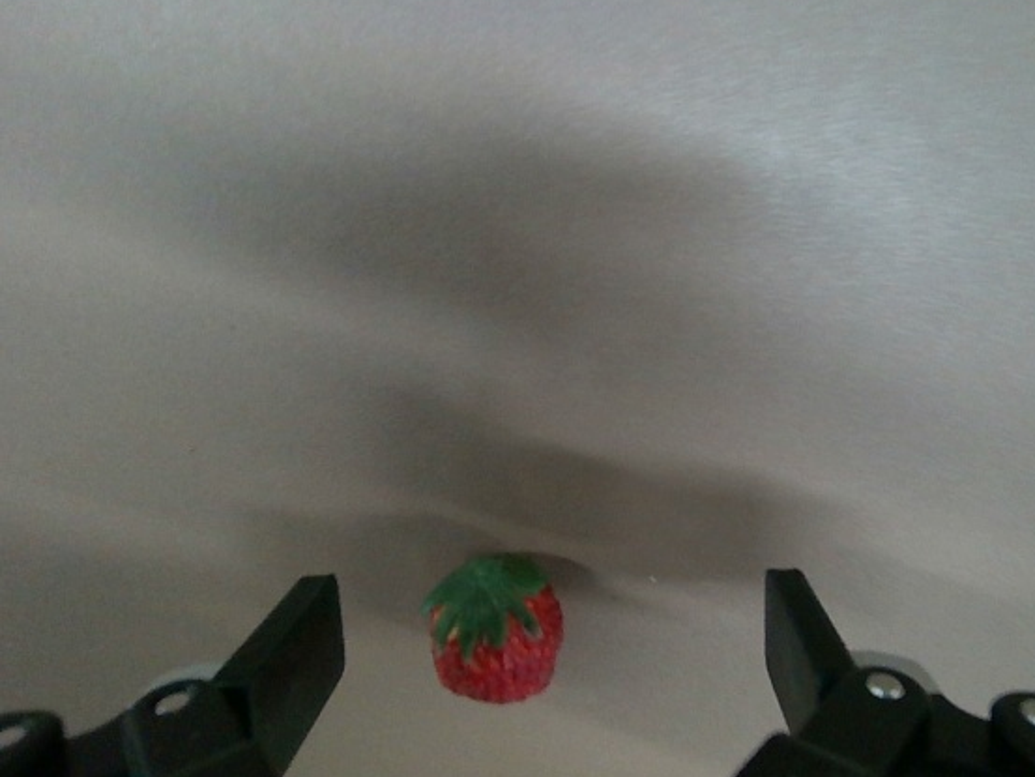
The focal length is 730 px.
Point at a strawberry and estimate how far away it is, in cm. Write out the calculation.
Location: (493, 611)
Edge pixels: (481, 557), (510, 702)
Apparent span = sqrt((510 - 481)^2 + (702 - 557)^2) = 148 px
Actual span: about 3.2 cm
Distance from the camera = focal length * actual span / apparent span = 730 * 3.2 / 148 = 15.8 cm
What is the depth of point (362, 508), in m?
0.173
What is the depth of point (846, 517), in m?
0.165
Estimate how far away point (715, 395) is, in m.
0.162
